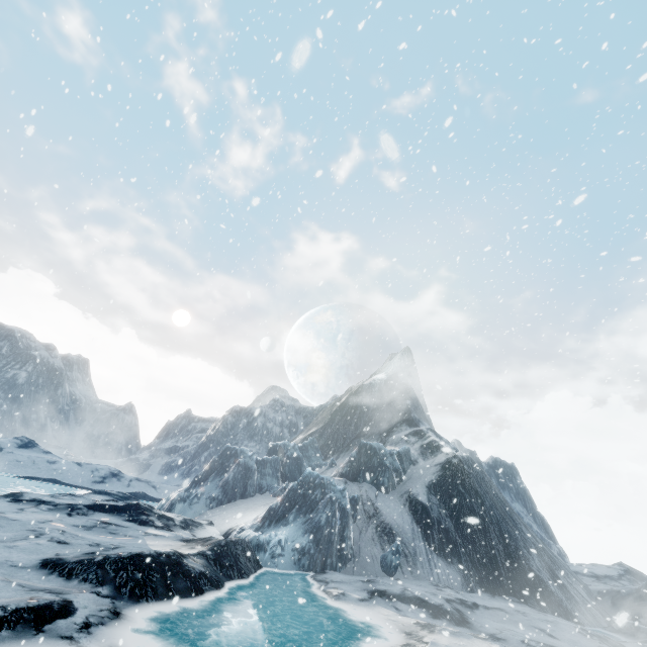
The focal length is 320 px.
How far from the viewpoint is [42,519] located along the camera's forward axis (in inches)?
657

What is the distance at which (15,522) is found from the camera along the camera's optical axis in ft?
49.7

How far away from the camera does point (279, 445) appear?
43.3 meters

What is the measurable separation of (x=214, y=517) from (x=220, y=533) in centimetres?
410

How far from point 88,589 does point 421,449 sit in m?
34.4

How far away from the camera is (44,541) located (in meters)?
12.8

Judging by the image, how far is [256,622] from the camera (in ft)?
37.2

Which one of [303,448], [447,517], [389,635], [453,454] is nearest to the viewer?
[389,635]

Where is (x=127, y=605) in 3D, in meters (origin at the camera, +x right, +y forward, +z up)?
(-5.77, 9.54, -8.30)

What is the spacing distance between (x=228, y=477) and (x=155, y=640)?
27.0 metres

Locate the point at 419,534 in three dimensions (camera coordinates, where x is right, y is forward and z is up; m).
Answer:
(7.42, 25.11, -16.36)

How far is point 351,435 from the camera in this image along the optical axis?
47.6m

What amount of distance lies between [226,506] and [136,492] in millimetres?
20562

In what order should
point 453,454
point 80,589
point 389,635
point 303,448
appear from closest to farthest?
point 80,589, point 389,635, point 453,454, point 303,448

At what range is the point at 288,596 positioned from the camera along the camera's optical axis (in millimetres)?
15000

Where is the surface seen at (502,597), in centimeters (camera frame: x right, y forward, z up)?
(1216, 2192, -1860)

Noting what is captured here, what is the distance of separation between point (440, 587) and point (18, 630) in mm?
21152

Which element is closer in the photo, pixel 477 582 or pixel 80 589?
pixel 80 589

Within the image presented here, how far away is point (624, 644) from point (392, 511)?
14.3m

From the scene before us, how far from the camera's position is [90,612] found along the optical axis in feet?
27.6

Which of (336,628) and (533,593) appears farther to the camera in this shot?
(533,593)

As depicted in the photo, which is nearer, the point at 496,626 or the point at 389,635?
the point at 389,635

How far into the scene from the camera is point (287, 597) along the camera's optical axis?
1483 cm
